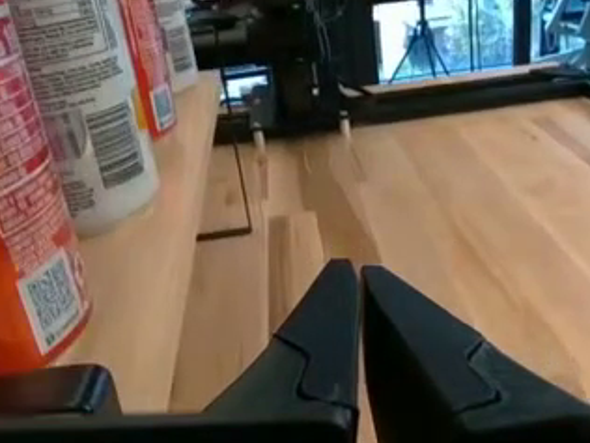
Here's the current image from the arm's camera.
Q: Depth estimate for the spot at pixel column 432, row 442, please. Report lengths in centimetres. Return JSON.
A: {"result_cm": 6.7}
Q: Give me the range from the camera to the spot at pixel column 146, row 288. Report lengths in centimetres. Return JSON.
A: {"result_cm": 19.5}
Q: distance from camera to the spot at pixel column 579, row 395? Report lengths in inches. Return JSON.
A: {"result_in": 12.8}
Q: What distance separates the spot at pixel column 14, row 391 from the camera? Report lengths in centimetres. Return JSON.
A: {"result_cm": 11.1}
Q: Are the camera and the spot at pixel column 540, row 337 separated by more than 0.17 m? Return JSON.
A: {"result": true}
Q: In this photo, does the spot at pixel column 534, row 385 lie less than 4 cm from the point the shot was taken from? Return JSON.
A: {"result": false}
